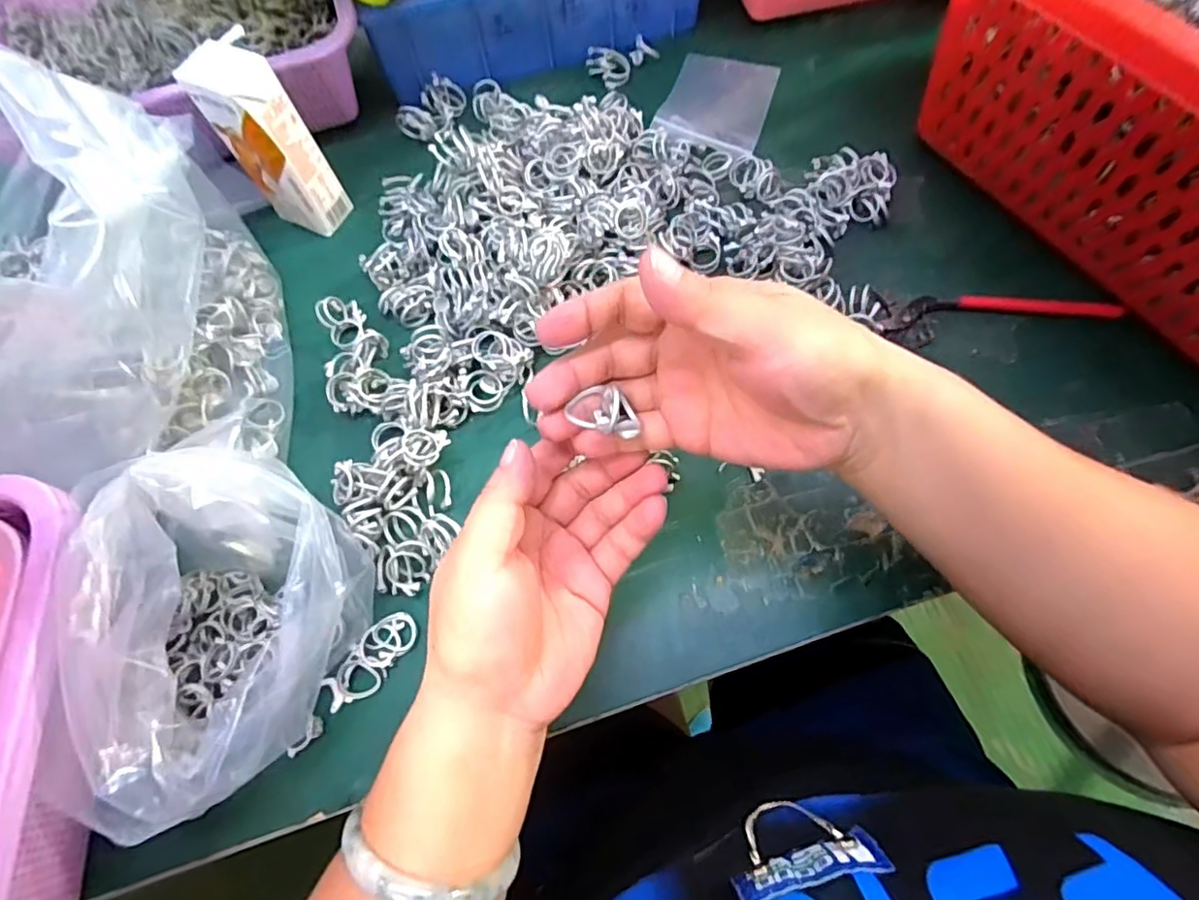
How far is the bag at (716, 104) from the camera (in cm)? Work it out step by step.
Endpoints: (673, 85), (767, 116)
Physical span ≈ 8.1 cm
Apparent span = √((767 − 673)² + (116 − 85)²) = 99 px
Focal length ≈ 600 px
Distance from the camera = focal length × physical span ÷ apparent span = 600 × 8.1 ÷ 99 = 49.1 cm
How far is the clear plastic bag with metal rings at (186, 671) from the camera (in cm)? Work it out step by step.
Endpoints: (150, 453), (150, 839)
Physical span ≈ 18.8 cm
Apparent span = 839 − 453 = 386 px
Distance from the camera = focal length × physical span ÷ apparent span = 600 × 18.8 ÷ 386 = 29.2 cm
